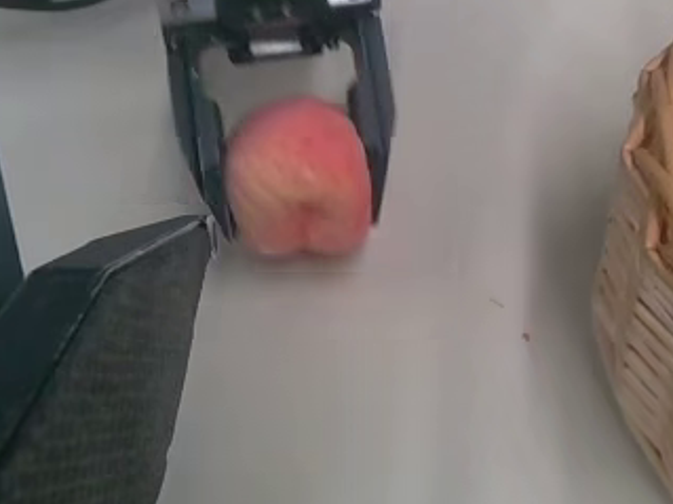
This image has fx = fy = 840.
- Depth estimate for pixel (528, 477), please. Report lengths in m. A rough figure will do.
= 0.26
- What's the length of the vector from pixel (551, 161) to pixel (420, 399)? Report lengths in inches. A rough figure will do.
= 5
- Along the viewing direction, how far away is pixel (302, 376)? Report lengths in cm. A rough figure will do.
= 29
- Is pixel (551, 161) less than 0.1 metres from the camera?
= No.
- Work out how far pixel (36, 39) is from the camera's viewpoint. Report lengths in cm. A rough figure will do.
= 41
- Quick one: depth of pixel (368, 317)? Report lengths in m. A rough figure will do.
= 0.30
